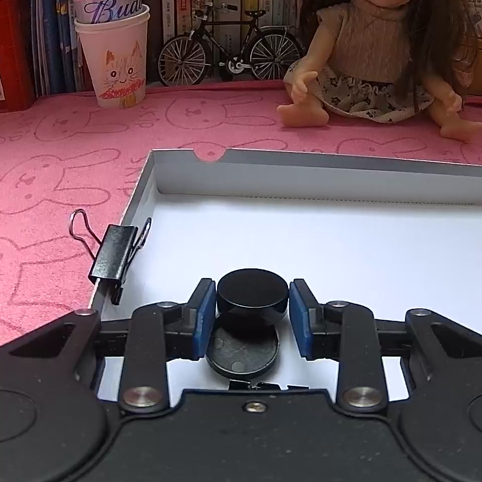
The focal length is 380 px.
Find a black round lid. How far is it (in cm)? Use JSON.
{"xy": [253, 296], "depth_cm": 15.7}
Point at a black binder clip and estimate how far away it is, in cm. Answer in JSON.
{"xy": [119, 246], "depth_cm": 15.9}
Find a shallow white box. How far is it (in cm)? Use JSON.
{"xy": [393, 237], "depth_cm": 22.5}
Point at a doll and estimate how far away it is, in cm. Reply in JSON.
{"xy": [384, 14], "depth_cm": 32.3}
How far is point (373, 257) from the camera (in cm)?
21.0
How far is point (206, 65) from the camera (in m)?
0.40
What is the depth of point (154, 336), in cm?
8.4
